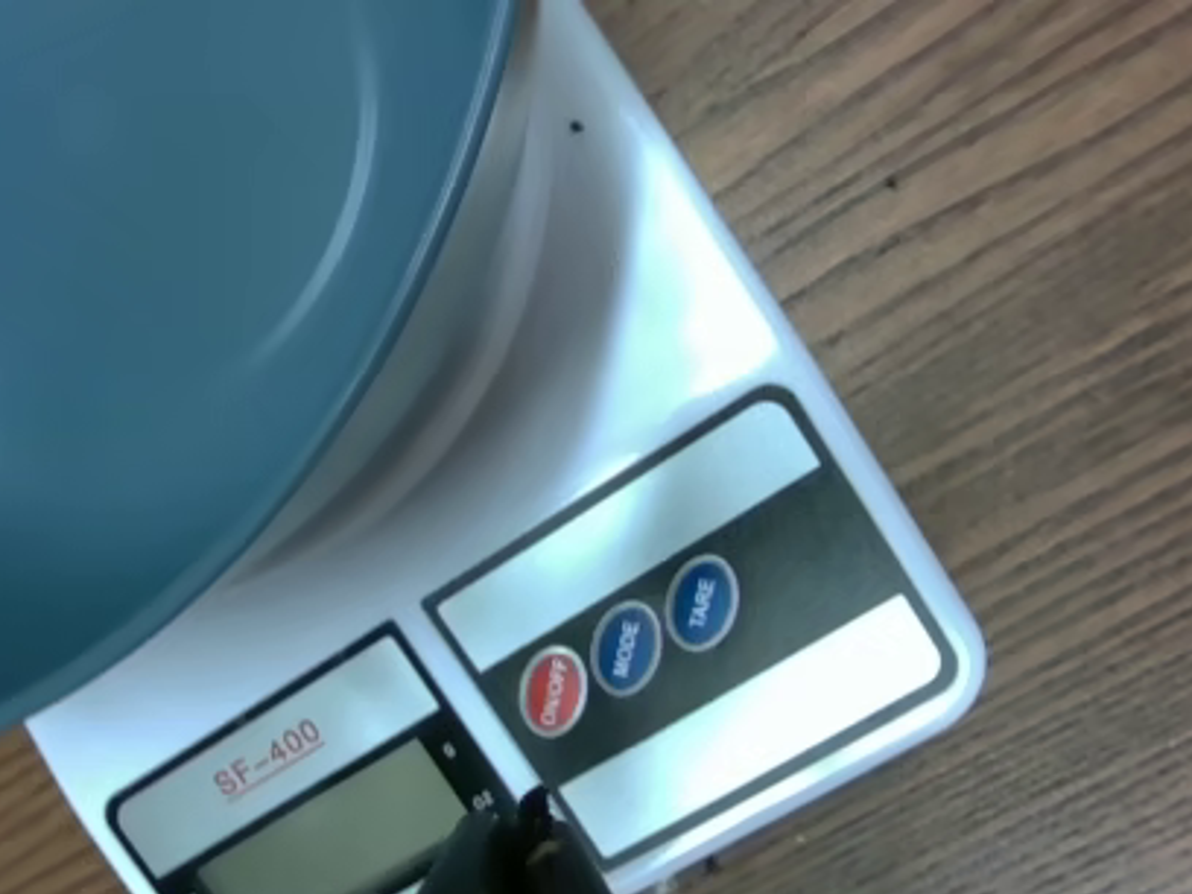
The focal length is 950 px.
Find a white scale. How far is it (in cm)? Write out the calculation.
Location: (638, 623)
Edges: (73, 803), (792, 334)
Size in pixels = sqrt((792 - 73)^2 + (803 - 334)^2) = 858 px
True size ≈ 15.1 cm
Depth = focal length * true size / size in pixels = 950 * 15.1 / 858 = 16.7 cm
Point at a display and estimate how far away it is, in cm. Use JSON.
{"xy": [308, 872], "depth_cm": 17.0}
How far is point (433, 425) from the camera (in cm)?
15.2
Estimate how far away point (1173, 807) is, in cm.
15.8
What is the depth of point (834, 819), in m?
0.169
